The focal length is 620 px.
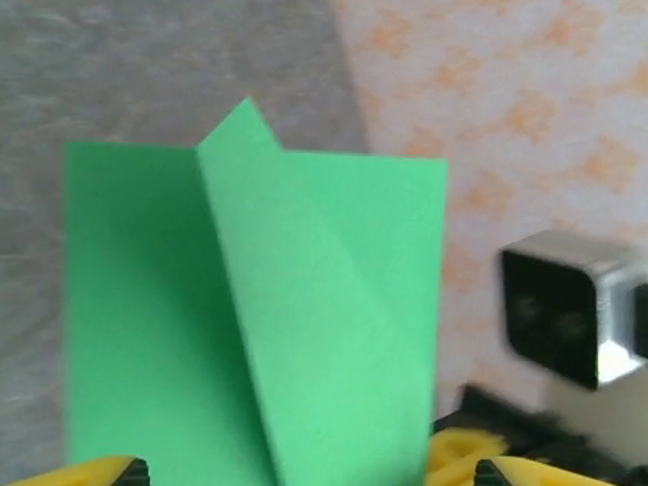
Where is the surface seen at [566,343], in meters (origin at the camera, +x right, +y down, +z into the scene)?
(0.075, 0.031, 0.192)

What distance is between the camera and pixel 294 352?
0.135 metres

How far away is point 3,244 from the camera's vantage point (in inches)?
11.97

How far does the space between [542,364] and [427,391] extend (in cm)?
6.2

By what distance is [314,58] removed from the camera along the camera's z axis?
625 mm

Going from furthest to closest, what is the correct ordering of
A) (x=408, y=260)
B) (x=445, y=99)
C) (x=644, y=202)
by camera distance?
(x=445, y=99)
(x=644, y=202)
(x=408, y=260)

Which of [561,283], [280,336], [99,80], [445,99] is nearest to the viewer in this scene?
[280,336]

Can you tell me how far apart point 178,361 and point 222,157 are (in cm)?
5.0

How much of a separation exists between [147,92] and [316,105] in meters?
0.225

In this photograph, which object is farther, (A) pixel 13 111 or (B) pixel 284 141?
(B) pixel 284 141

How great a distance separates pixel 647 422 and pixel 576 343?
35 millimetres

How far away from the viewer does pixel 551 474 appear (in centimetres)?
8.3

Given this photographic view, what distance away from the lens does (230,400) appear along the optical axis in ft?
0.464

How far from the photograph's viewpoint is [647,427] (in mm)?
193

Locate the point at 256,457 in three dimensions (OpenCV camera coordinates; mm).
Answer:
(-16, 51, 146)

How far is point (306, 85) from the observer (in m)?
0.597

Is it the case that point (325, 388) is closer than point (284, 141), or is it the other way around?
point (325, 388)

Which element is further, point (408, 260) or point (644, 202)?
point (644, 202)

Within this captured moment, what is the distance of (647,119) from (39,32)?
0.547 meters

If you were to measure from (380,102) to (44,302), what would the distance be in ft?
1.701

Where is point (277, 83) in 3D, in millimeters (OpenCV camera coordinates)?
(-42, -143, 553)

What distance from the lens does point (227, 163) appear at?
114mm

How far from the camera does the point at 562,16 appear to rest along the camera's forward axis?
0.634 metres
